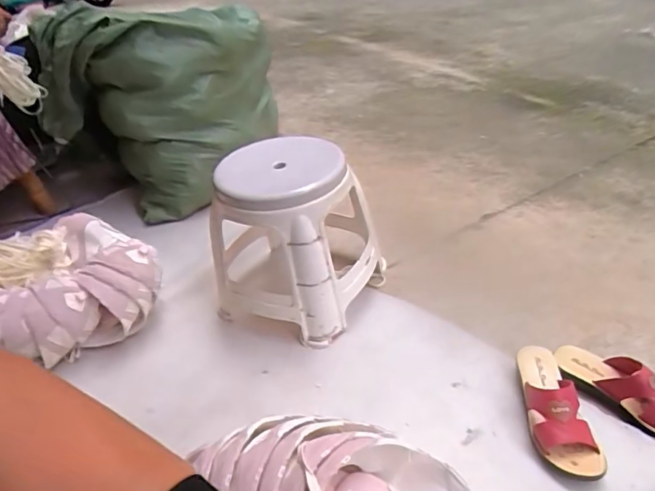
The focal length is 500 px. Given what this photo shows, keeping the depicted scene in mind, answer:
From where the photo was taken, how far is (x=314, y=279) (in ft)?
2.987

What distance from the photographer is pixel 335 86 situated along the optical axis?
6.996 ft

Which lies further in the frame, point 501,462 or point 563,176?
point 563,176

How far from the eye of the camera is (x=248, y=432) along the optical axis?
1.772ft

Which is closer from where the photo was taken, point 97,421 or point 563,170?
point 97,421

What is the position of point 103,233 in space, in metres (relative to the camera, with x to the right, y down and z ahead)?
(-0.475, -0.026, 1.110)

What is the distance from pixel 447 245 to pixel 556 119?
83.8 centimetres

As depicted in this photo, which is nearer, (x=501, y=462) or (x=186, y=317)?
(x=501, y=462)

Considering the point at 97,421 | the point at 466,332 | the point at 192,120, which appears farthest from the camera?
the point at 192,120

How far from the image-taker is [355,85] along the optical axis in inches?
83.10

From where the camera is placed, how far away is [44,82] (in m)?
1.289

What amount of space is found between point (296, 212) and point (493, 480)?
51.3 cm

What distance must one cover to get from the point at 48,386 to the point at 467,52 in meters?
2.304

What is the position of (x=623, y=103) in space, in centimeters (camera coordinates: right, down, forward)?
(101.7, -48.9, 166.0)

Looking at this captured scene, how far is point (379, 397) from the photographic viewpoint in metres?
0.857

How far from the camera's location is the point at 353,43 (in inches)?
108.51

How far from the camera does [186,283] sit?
3.708 ft

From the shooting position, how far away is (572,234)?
1.123 metres

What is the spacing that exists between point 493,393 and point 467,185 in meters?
0.705

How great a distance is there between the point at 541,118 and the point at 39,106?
1.511m

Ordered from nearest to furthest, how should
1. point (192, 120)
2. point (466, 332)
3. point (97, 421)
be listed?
point (97, 421)
point (466, 332)
point (192, 120)

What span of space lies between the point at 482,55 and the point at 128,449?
236.4 cm

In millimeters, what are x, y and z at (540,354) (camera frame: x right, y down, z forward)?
(355, 182, 814)
